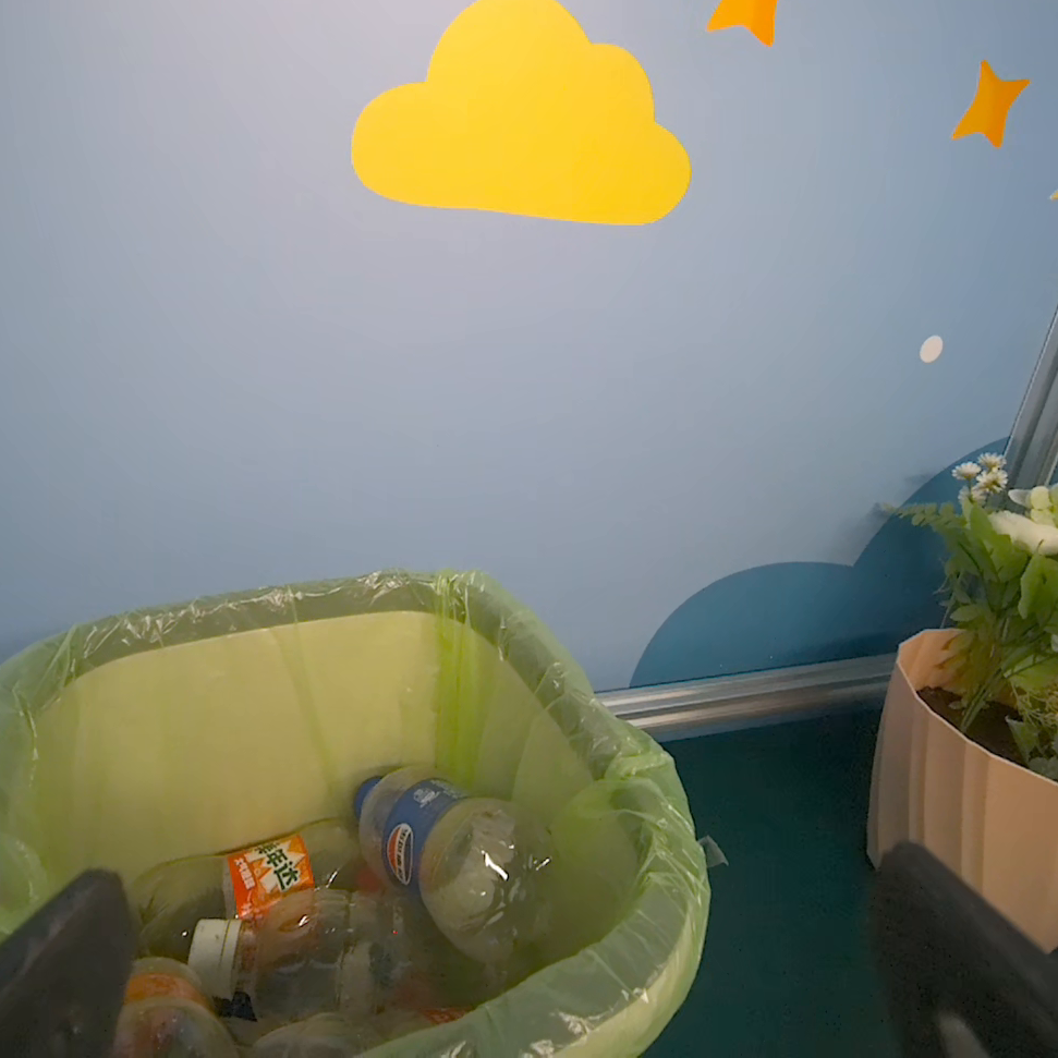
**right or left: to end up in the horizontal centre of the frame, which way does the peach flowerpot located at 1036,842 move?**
left

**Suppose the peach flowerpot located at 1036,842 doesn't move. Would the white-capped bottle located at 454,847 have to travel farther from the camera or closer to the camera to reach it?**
farther

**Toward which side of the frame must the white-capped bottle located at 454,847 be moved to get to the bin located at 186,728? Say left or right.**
left

